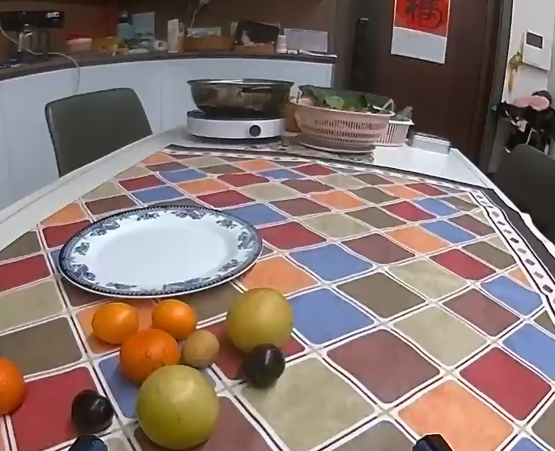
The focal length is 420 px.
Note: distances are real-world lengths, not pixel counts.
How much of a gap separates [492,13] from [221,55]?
5.403 ft

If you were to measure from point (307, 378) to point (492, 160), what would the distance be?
2396 millimetres

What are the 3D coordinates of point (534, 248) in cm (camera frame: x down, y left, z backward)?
(1.4, -40.2, -57.0)

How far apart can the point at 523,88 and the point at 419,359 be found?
2437 mm

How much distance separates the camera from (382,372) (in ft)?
0.96

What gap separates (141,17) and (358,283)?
2.52 meters

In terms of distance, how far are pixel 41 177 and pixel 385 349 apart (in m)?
1.38

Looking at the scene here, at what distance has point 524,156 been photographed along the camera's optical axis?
911 mm

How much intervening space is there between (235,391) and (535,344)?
29.3 cm

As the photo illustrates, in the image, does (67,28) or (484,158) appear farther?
(484,158)

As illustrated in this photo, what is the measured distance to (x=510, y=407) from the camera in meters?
0.26

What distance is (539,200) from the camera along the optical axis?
0.77 metres

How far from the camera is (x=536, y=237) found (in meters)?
0.61

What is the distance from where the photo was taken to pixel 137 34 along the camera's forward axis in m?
2.33

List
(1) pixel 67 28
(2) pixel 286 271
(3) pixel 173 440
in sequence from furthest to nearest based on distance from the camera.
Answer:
(1) pixel 67 28 > (2) pixel 286 271 > (3) pixel 173 440

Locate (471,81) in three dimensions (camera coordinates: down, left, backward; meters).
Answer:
(-0.956, -1.188, -2.318)

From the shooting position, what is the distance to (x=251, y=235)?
473mm

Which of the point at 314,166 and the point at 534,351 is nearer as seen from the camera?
the point at 534,351

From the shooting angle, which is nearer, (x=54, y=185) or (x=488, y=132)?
(x=54, y=185)

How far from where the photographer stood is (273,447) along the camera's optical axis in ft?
0.73

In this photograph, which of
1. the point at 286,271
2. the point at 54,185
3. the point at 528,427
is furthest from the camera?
the point at 54,185

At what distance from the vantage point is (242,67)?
2.11 metres

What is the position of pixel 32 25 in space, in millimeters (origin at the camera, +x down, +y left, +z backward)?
(-1005, 1084, -1546)
